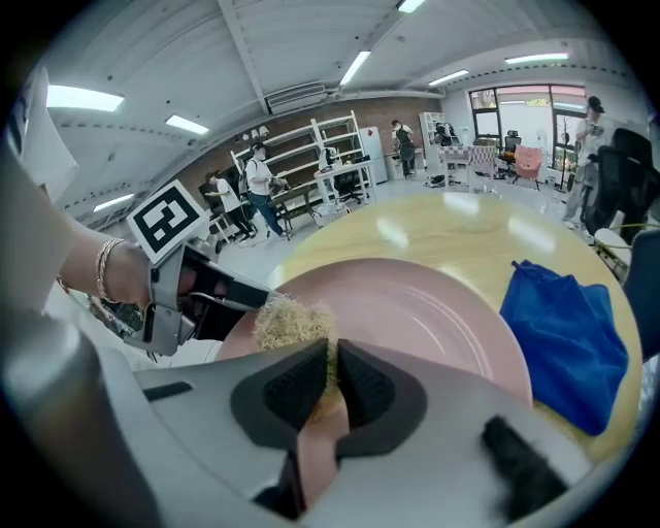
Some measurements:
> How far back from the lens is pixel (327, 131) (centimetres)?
330.6 centimetres, roughly.
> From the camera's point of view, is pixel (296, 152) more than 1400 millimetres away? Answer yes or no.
yes
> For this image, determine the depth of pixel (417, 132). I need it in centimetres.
375.2 centimetres or so.
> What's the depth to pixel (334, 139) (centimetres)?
329.3 centimetres.
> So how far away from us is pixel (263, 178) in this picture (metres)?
2.159 metres.
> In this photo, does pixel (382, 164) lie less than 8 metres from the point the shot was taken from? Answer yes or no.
yes
